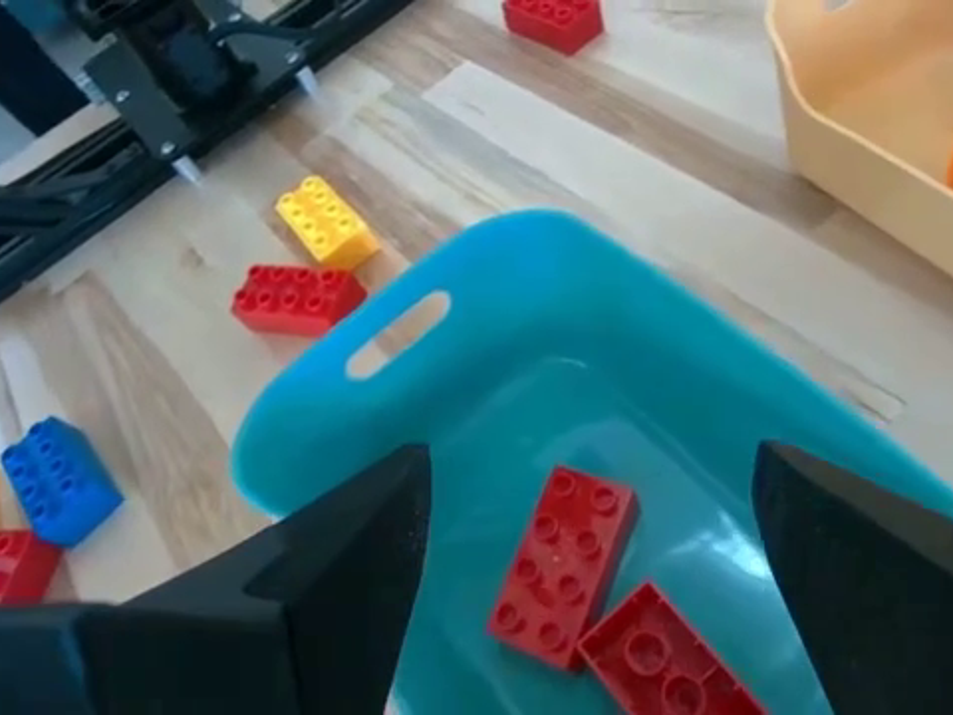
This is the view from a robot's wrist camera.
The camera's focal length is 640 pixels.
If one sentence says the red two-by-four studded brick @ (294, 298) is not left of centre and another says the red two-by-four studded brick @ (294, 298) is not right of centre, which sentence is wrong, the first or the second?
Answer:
The first.
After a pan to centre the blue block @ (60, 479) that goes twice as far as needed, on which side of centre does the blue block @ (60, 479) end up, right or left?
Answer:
Right.
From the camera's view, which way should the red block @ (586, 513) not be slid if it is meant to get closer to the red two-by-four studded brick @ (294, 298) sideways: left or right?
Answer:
Right.
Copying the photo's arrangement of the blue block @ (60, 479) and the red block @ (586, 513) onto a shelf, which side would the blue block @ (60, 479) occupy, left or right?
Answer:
Left.
